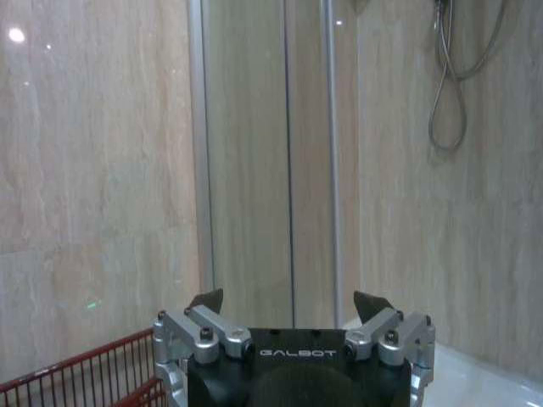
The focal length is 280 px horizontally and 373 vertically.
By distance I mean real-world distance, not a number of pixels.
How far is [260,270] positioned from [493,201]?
0.900 meters

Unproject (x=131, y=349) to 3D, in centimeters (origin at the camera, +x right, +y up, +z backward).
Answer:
(-39.3, -29.6, -75.2)

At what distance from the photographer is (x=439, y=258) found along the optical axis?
1.144m

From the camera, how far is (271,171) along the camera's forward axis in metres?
0.619

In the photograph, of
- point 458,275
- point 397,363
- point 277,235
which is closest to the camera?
point 397,363

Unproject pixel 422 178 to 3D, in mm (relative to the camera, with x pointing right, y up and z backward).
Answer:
(626, 85, -1183)

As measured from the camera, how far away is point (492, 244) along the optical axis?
3.323ft

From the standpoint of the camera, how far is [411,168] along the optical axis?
1.215 metres

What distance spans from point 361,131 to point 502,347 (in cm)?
86.4

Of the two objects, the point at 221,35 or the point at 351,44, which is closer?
the point at 221,35

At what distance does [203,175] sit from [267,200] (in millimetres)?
303

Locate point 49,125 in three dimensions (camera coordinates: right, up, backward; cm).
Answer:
(-52.6, 13.9, -64.5)

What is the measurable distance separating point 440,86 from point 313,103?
837 mm

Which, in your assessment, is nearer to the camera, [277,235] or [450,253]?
[277,235]

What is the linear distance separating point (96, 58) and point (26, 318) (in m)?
0.489

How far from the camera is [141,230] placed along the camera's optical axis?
775mm

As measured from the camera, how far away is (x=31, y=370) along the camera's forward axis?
25.22 inches

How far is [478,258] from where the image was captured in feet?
3.428

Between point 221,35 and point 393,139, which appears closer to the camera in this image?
point 221,35

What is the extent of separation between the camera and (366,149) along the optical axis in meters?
1.374

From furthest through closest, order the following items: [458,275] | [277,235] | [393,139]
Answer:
[393,139]
[458,275]
[277,235]

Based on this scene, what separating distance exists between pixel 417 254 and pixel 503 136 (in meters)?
0.456

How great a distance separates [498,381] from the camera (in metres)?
1.009
